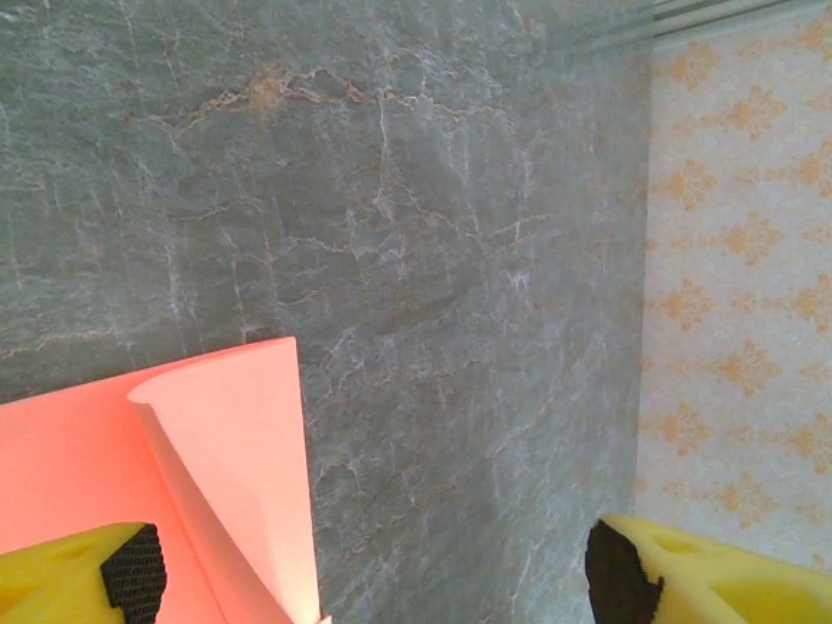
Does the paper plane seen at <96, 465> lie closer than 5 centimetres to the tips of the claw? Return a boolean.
false
